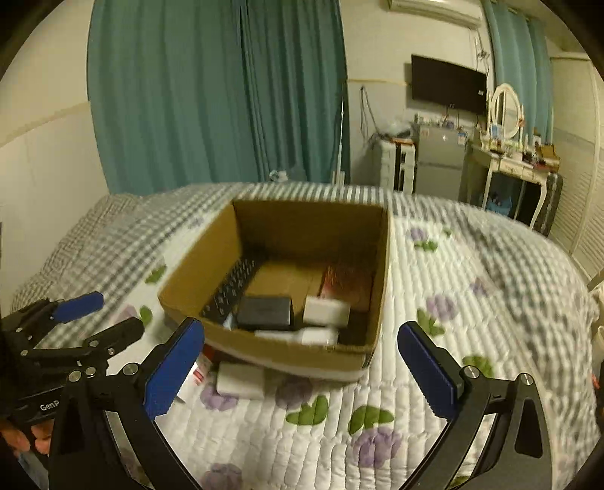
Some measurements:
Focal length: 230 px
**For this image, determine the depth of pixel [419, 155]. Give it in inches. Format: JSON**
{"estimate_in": 56.5}

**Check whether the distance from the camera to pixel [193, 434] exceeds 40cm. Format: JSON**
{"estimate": false}

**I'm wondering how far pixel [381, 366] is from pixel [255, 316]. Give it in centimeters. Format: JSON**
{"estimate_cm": 15.6}

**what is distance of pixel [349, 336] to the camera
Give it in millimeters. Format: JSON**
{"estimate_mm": 256}

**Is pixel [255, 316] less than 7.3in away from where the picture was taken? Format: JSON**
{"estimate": false}

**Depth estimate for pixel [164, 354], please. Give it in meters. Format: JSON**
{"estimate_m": 0.069}

